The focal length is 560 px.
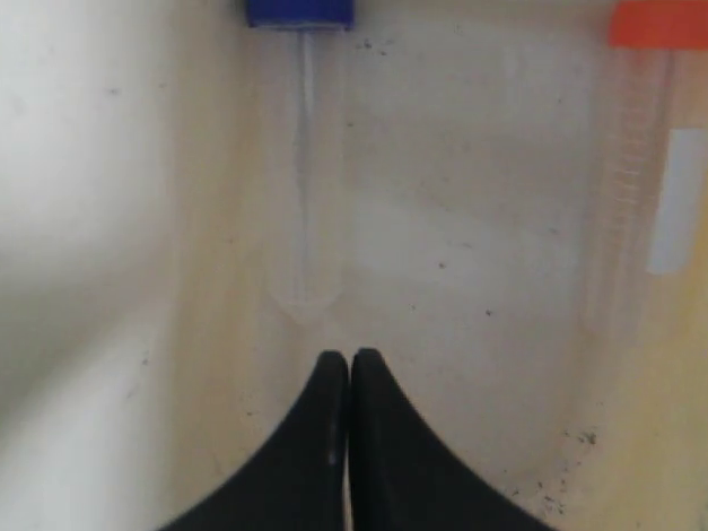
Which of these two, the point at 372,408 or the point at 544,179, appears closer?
the point at 372,408

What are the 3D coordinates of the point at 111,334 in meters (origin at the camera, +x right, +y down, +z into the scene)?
(-0.067, 0.019, 0.156)

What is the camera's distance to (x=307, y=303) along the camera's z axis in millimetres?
231

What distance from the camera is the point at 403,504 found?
0.066m

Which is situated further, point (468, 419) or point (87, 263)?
point (468, 419)

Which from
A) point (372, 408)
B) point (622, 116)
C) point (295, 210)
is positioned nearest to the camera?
point (372, 408)

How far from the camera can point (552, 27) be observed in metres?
0.180

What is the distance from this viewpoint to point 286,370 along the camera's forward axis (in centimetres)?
24.3

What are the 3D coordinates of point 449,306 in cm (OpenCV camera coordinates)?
(3.8, 1.6, 21.9)

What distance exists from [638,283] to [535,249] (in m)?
0.035

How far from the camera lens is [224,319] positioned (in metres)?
0.230

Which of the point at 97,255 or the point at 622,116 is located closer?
the point at 97,255

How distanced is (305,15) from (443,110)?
0.189 ft

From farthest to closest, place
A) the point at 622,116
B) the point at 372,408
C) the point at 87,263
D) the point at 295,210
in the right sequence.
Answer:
1. the point at 295,210
2. the point at 622,116
3. the point at 87,263
4. the point at 372,408

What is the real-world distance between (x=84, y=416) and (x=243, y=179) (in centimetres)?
10.0

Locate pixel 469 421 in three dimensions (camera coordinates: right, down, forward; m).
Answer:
(0.048, 0.064, 0.234)

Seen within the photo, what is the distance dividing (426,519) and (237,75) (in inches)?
6.70

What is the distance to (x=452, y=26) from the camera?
186mm

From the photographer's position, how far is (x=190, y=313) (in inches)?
7.90

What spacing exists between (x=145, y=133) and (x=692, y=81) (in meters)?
0.162

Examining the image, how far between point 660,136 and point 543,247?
0.052 m

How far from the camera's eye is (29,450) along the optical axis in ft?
0.445

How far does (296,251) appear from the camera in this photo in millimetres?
224
